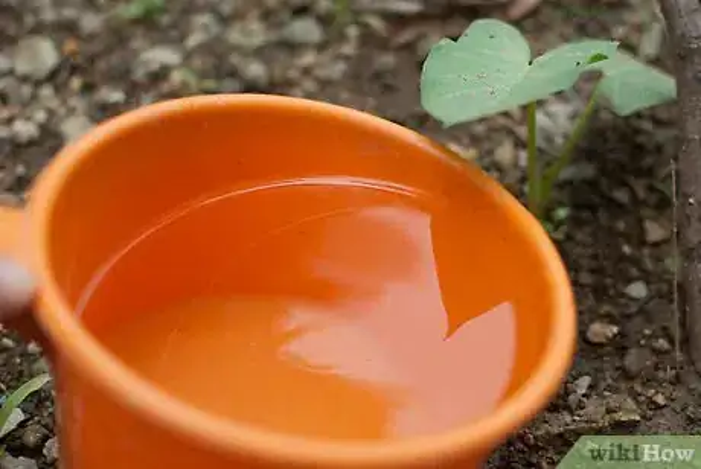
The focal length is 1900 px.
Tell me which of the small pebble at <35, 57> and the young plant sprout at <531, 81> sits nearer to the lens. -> The young plant sprout.
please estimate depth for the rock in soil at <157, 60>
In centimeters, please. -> 75.4 cm.
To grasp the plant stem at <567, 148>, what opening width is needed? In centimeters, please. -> 0.4 cm.
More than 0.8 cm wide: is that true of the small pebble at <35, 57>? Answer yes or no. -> Yes.
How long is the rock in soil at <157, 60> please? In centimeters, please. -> 2.0 cm.
